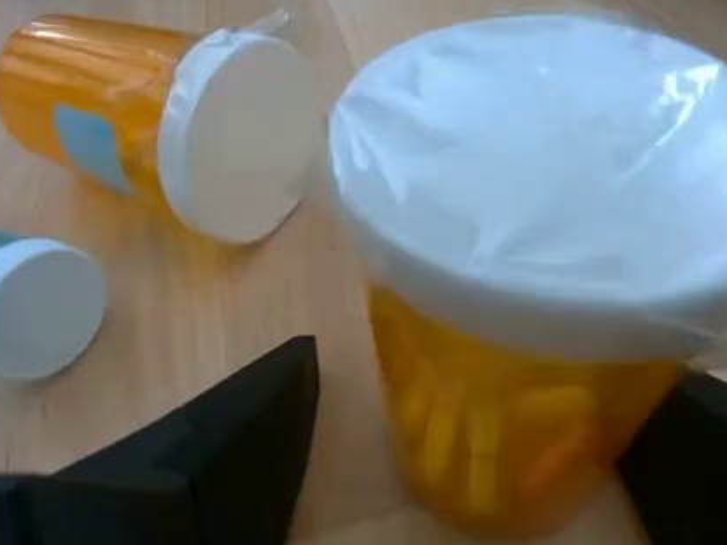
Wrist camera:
Q: Work out how far the surface at 83,377 is from the camera's viewpoint. In centimeters, please.
A: 9.6 centimetres.
Q: Could you check which is nearer to the camera, the surface at 374,530 or the surface at 328,274?
A: The surface at 374,530.
Q: Camera distance of the surface at 4,400 in centimeters?
A: 9.3 centimetres.
Q: Say the depth of the surface at 296,431. In centimeters, please.
A: 7.9 centimetres.
